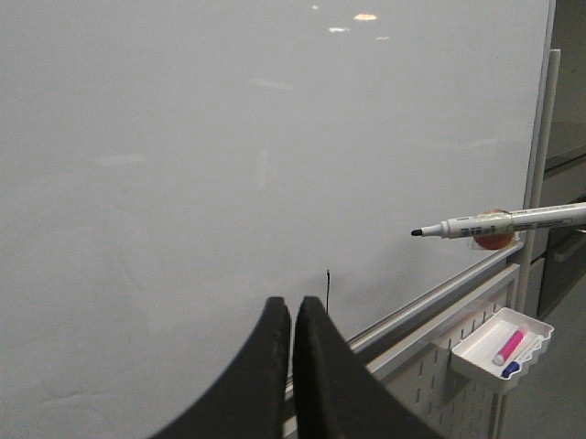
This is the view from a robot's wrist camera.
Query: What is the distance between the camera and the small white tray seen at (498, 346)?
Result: 67.9 centimetres
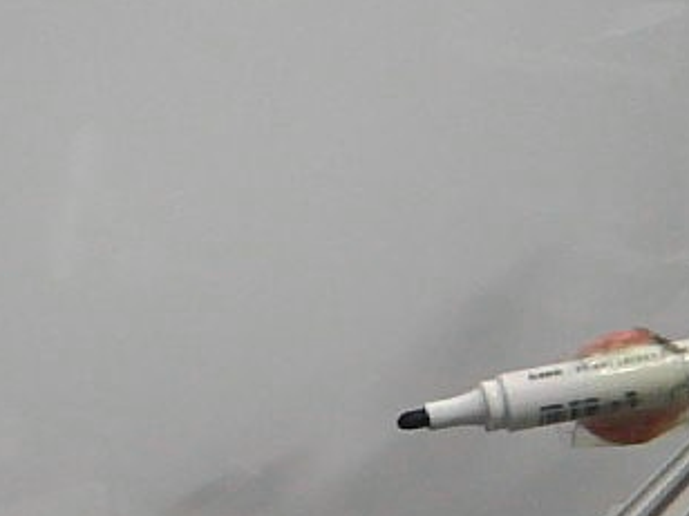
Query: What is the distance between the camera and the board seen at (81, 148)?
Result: 27.0 centimetres
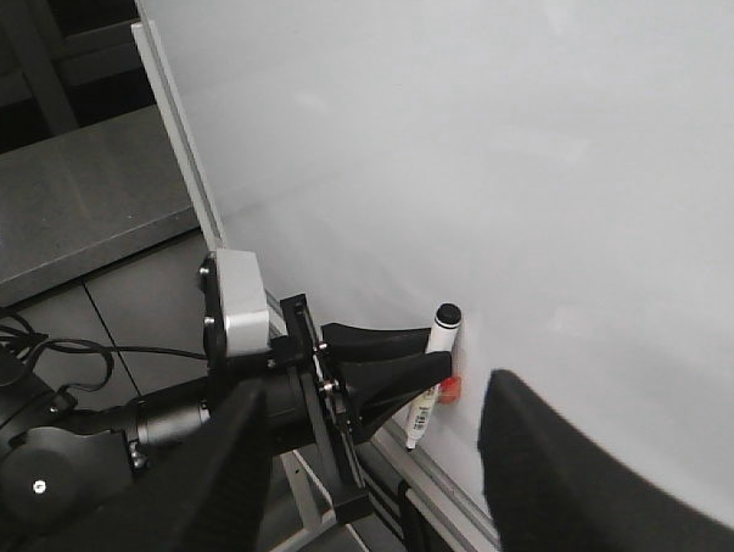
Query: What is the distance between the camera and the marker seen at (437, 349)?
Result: 35.5 centimetres
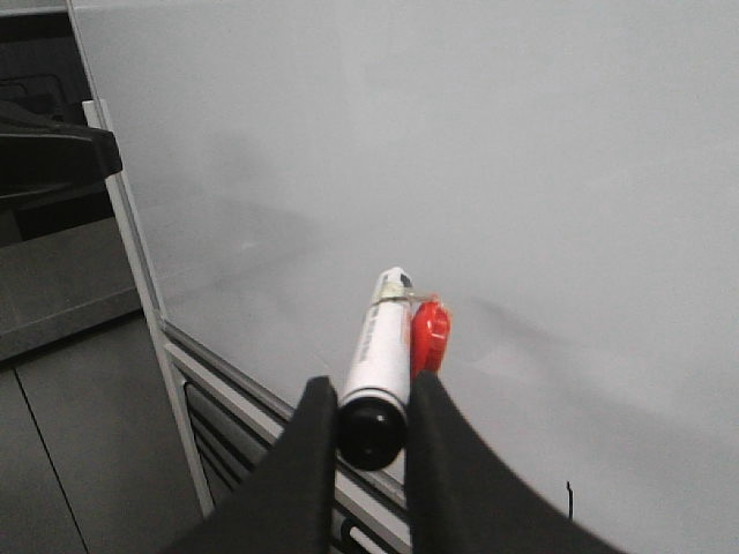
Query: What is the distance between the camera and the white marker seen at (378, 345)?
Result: 12.3 centimetres
